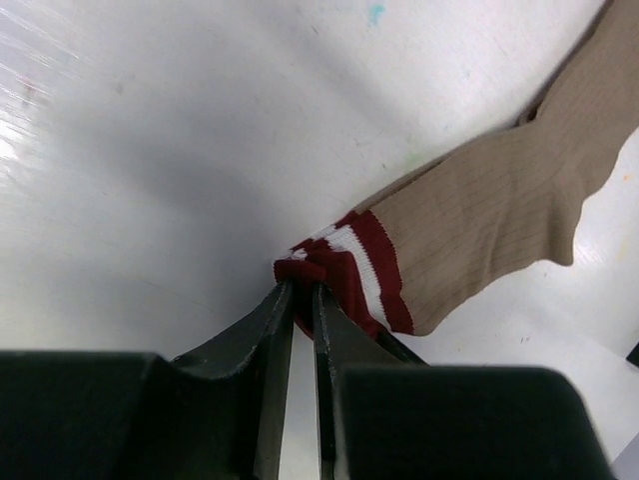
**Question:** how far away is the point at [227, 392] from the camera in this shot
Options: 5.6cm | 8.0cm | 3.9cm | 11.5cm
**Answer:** 5.6cm

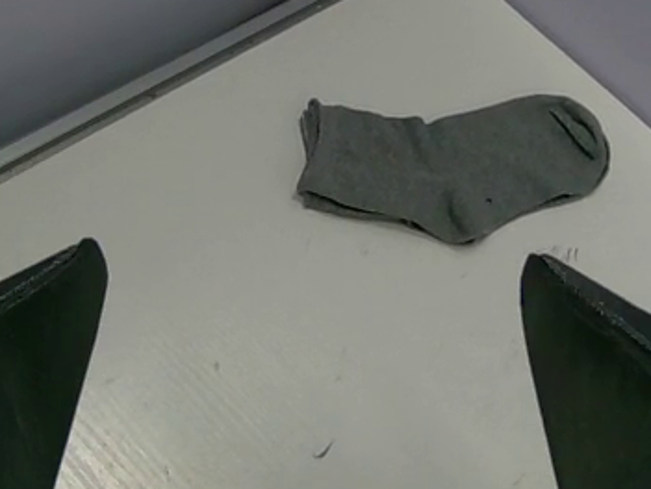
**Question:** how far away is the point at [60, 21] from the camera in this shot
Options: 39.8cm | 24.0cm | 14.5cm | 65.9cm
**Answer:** 39.8cm

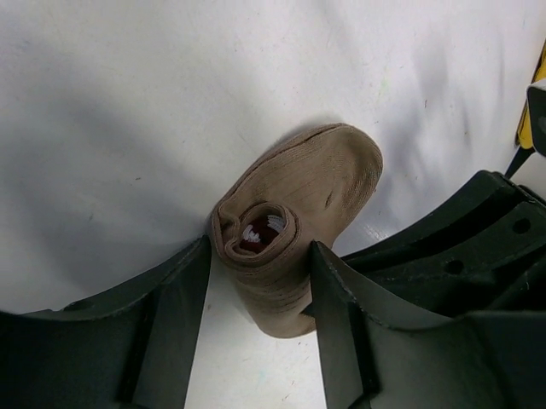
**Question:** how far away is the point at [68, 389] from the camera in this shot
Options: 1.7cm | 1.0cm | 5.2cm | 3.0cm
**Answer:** 5.2cm

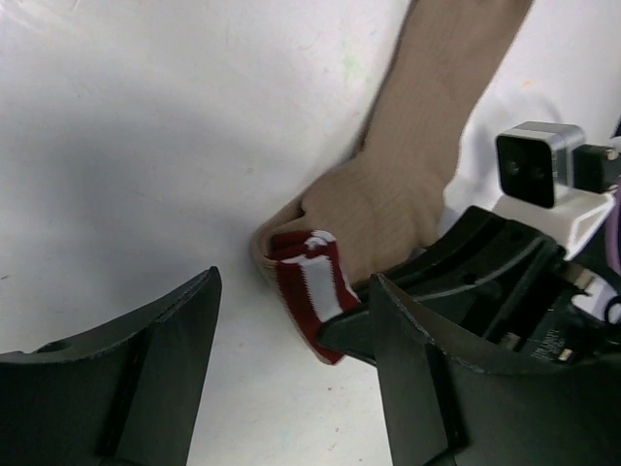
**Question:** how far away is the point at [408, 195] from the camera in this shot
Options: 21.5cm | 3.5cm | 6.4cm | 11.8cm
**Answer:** 21.5cm

